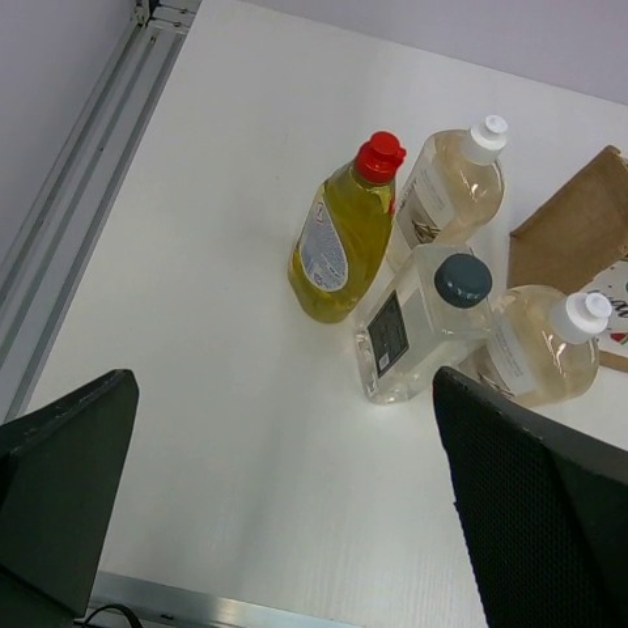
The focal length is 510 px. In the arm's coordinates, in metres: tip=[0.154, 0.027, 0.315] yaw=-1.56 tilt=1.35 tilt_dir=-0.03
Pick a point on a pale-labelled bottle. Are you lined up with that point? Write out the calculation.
Pale-labelled bottle: pixel (452, 192)
Spot straight below the gripper: (227, 506)
Offset right in the picture ≈ 0.164 m
Offset up in the picture ≈ 0.229 m
Picture right, in the arm's axes = (cos(yaw), sin(yaw)) = (cos(-1.56), sin(-1.56)) = (0.011, -1.000)
Picture up, in the arm's axes = (-sin(yaw), cos(yaw)) = (1.000, 0.011)
Move = offset right × picture right + offset up × picture up = 0.164 × (0.011, -1.000) + 0.229 × (1.000, 0.011) = (0.231, -0.161) m
New position = tip + move = (0.154, 0.027) + (0.231, -0.161) = (0.385, -0.134) m
Distance to move = √(0.231² + (-0.161)²) = 0.282 m
Lined up (within 0.02 m)? 0.282 ≥ 0.02, so no
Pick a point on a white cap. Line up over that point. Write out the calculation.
White cap: pixel (484, 140)
Spot straight below the gripper: (227, 506)
Offset right in the picture ≈ 0.175 m
Offset up in the picture ≈ 0.245 m
Picture right, in the arm's axes = (cos(yaw), sin(yaw)) = (cos(-1.56), sin(-1.56)) = (0.011, -1.000)
Picture up, in the arm's axes = (-sin(yaw), cos(yaw)) = (1.000, 0.011)
Move = offset right × picture right + offset up × picture up = 0.175 × (0.011, -1.000) + 0.245 × (1.000, 0.011) = (0.247, -0.172) m
New position = tip + move = (0.154, 0.027) + (0.247, -0.172) = (0.401, -0.145) m
Distance to move = √(0.247² + (-0.172)²) = 0.301 m
Lined up before the move (within 0.02 m)? 0.301 ≥ 0.02, so no
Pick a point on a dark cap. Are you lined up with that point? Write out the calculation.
Dark cap: pixel (461, 278)
Spot straight below the gripper: (227, 506)
Offset right in the picture ≈ 0.136 m
Offset up in the picture ≈ 0.122 m
Picture right, in the arm's axes = (cos(yaw), sin(yaw)) = (cos(-1.56), sin(-1.56)) = (0.011, -1.000)
Picture up, in the arm's axes = (-sin(yaw), cos(yaw)) = (1.000, 0.011)
Move = offset right × picture right + offset up × picture up = 0.136 × (0.011, -1.000) + 0.122 × (1.000, 0.011) = (0.123, -0.135) m
New position = tip + move = (0.154, 0.027) + (0.123, -0.135) = (0.277, -0.108) m
Distance to move = √(0.123² + (-0.135)²) = 0.183 m
Lined up (within 0.02 m)? 0.183 ≥ 0.02, so no
